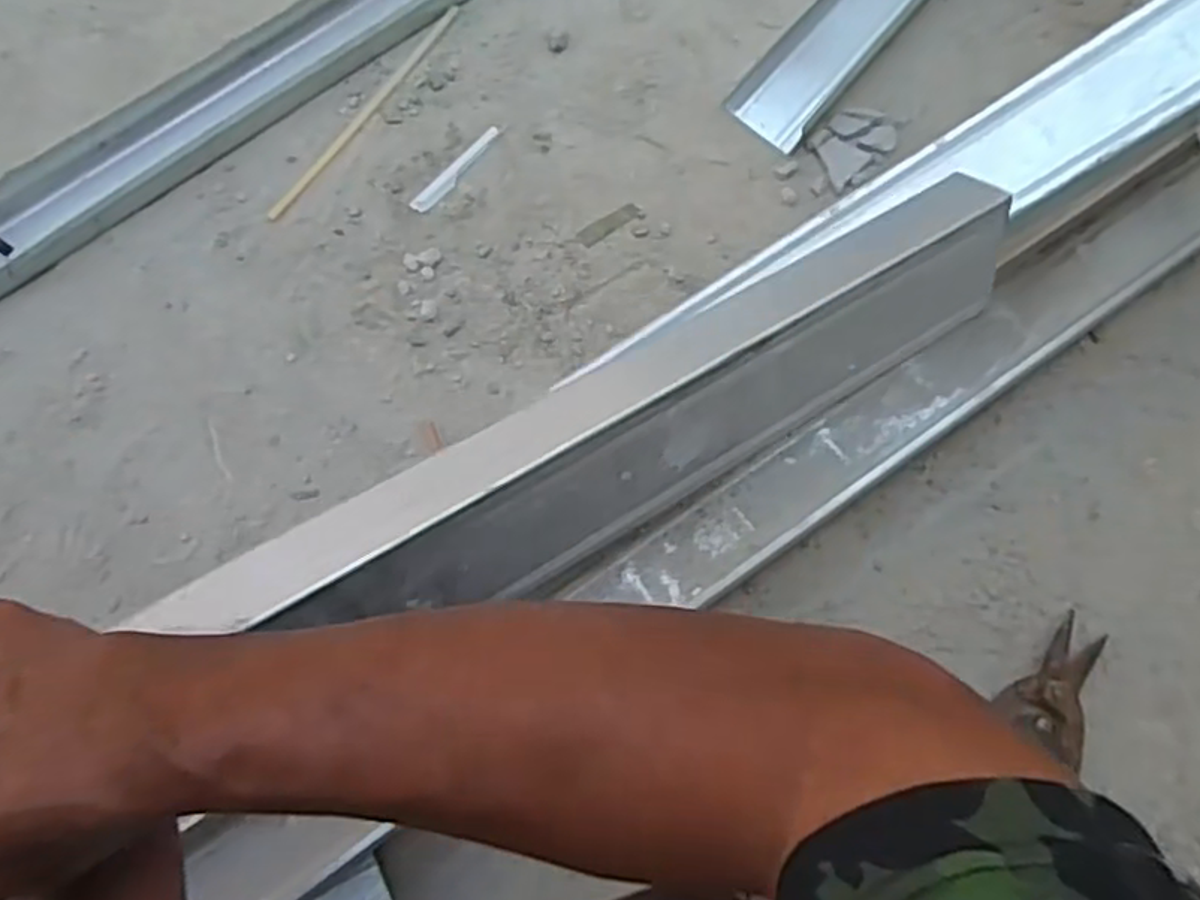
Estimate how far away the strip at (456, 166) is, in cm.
77.9
